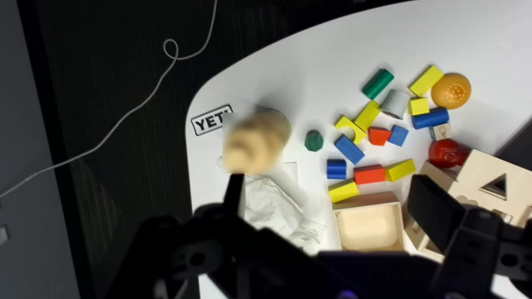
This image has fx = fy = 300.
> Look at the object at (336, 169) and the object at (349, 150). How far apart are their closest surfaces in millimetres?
11
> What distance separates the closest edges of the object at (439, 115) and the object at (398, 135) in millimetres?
13
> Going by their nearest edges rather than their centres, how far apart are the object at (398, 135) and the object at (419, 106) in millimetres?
31
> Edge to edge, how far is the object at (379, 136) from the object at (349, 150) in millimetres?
26
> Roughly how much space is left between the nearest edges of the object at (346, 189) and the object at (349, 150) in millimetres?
34
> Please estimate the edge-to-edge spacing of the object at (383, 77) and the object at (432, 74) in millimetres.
38
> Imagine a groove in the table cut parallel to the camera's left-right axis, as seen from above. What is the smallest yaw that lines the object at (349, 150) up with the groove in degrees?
44
